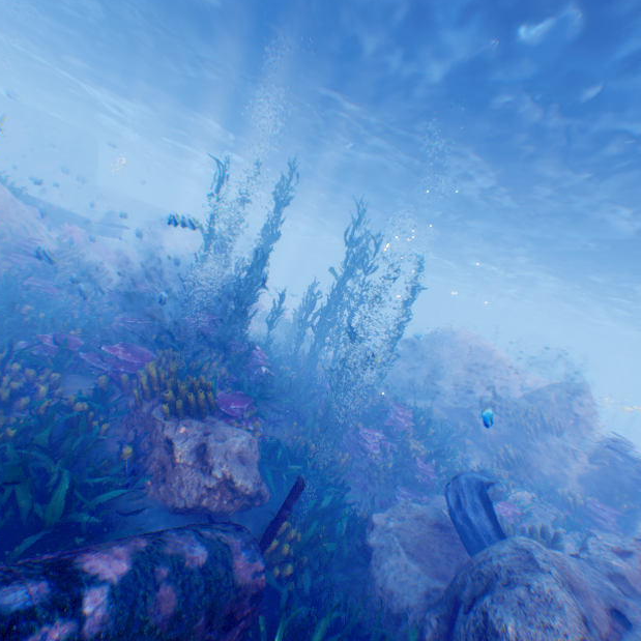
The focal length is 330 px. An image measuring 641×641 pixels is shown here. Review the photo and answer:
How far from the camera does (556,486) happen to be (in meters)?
11.2

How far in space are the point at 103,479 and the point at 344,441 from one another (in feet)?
24.5

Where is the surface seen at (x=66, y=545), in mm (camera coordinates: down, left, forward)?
(2681, 3029, 3953)

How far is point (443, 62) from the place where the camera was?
10808 millimetres

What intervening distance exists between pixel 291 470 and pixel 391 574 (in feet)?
10.9

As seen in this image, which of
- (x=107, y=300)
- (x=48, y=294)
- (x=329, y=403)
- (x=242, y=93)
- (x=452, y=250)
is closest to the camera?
(x=329, y=403)

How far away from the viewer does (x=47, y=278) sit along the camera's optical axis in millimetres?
12940

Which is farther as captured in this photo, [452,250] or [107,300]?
[452,250]

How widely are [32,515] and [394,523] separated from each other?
235 inches

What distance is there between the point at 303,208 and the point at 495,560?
38.2 metres

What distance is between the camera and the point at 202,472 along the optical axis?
5736mm

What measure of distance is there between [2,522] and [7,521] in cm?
4

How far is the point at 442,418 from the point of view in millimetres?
14021

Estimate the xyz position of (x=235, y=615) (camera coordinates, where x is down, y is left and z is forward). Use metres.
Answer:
(3.36, 0.97, 3.80)

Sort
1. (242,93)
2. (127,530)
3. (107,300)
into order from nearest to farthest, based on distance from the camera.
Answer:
1. (127,530)
2. (107,300)
3. (242,93)

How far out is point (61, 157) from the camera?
111ft

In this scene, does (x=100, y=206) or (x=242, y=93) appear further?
(x=100, y=206)

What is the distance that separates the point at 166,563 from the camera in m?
3.34

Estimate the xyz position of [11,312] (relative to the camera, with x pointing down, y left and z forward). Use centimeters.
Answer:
(-25, 904, 964)

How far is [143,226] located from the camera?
3701 cm

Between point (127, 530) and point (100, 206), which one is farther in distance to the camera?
point (100, 206)

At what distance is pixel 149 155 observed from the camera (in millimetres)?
42528

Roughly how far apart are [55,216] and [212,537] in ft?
72.8
